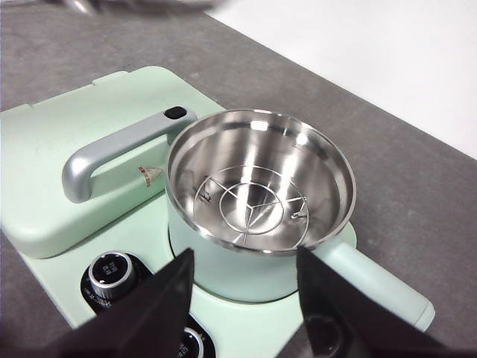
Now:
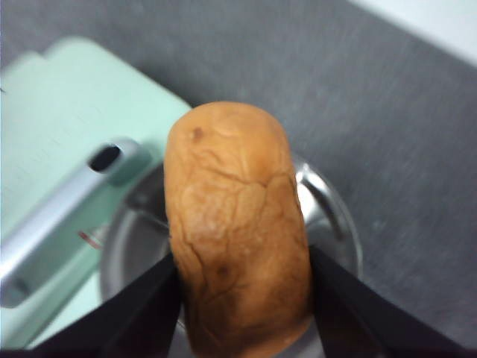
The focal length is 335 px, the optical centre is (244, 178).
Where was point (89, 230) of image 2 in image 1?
[146, 168]
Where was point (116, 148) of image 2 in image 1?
[184, 109]
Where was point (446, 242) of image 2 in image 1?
[433, 265]
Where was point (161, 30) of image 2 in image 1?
[209, 93]
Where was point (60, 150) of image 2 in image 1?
[136, 120]
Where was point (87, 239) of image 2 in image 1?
[144, 173]
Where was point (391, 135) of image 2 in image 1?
[383, 182]
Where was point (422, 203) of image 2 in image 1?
[410, 233]
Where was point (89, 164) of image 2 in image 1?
[164, 114]
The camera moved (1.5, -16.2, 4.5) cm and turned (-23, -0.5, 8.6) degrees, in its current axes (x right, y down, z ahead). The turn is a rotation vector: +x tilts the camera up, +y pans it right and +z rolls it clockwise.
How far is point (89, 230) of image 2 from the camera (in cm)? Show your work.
Match in image 1: (146, 168)
Lens distortion: small
Without the rotation = (146, 168) rotated by (23, 0.5, -8.6) degrees = (129, 41)
Parallax in y = 41 − 230 = -189 px
Pixels from centre = 41 − 178 = -137 px
Depth = (focal length × move down − pixels from centre × move ahead) / parallax = (335 × (-16.2) − (-137) × 4.5) / (-189) = (-5427 − (-616.5)) / (-189) = -4810.5 / (-189) = 25.5 cm
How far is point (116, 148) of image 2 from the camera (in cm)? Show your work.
Match in image 1: (184, 109)
Lens distortion: small
Without the rotation = (184, 109) rotated by (23, 0.5, -8.6) degrees = (154, -40)
Parallax in y = -40 − 148 = -188 px
Pixels from centre = -40 − 178 = -218 px
Depth = (focal length × move down − pixels from centre × move ahead) / parallax = (335 × (-16.2) − (-218) × 4.5) / (-188) = (-5427 − (-981)) / (-188) = -4446 / (-188) = 23.6 cm
